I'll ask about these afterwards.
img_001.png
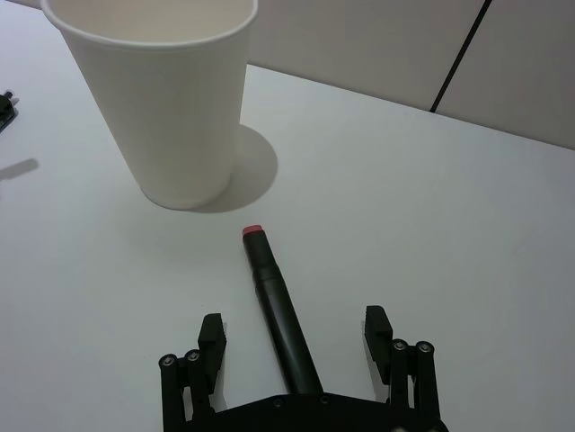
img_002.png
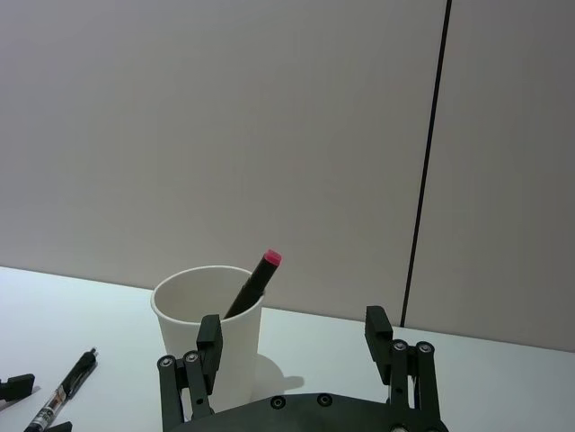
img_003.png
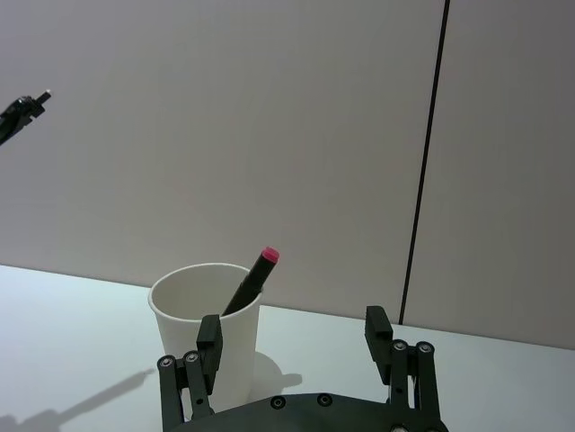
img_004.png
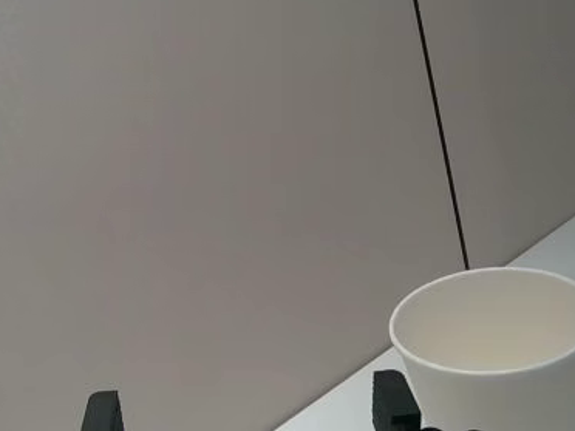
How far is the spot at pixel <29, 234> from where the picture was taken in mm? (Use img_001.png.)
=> 211mm
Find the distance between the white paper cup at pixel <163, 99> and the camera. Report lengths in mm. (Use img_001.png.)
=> 148mm
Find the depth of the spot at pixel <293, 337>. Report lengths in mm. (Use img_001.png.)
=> 170mm
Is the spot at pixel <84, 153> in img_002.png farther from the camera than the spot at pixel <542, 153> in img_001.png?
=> Yep
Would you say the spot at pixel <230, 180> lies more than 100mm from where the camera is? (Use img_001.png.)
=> Yep
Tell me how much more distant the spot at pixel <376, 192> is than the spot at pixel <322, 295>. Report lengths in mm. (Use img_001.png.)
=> 49mm
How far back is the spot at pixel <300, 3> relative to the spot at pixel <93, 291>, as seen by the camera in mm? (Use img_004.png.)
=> 56mm
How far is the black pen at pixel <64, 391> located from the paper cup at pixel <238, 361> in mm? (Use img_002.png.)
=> 181mm
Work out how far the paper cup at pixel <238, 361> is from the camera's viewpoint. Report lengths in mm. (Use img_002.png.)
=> 263mm
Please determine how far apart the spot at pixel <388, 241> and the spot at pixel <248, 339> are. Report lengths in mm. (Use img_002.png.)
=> 192mm
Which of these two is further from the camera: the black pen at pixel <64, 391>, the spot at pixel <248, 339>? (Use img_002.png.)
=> The black pen at pixel <64, 391>
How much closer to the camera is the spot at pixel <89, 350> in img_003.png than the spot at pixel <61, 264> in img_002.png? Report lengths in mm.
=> 143mm
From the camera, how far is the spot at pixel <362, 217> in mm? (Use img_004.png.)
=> 442mm
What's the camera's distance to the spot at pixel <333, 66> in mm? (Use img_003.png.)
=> 330mm
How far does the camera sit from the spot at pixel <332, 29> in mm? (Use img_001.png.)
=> 289mm
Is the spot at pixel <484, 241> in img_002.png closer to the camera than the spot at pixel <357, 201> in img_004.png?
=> Yep
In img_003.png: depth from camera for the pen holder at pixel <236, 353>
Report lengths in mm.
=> 264mm
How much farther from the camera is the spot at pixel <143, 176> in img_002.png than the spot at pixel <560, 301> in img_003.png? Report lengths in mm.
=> 74mm
